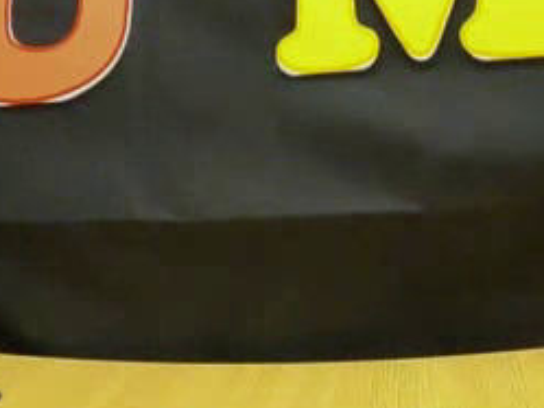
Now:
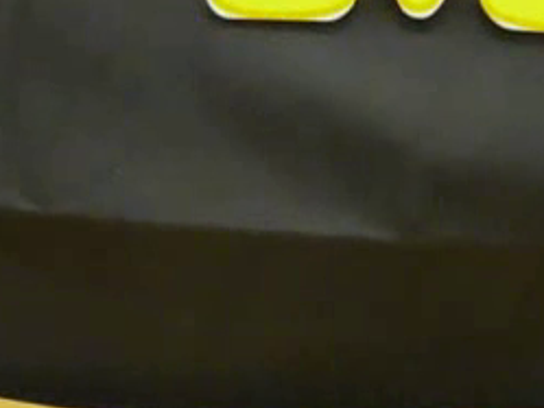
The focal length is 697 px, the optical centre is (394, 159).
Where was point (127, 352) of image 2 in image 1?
[252, 310]
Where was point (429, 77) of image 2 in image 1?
[434, 99]
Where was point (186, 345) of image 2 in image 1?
[293, 300]
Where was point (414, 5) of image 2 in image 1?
[417, 52]
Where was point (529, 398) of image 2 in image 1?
[536, 319]
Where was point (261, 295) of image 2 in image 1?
[341, 259]
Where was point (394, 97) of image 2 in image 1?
[412, 115]
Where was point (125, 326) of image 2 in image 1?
[249, 291]
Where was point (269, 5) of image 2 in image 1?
[321, 63]
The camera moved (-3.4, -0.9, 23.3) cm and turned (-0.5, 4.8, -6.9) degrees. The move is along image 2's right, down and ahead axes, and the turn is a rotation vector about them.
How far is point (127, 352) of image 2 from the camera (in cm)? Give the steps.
In image 1: (252, 310)
Lens distortion: too large to triangulate
Depth by eye ≈ 47.5 cm
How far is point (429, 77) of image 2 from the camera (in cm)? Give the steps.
In image 1: (434, 99)
Lens distortion: too large to triangulate
Depth by eye ≈ 48.0 cm
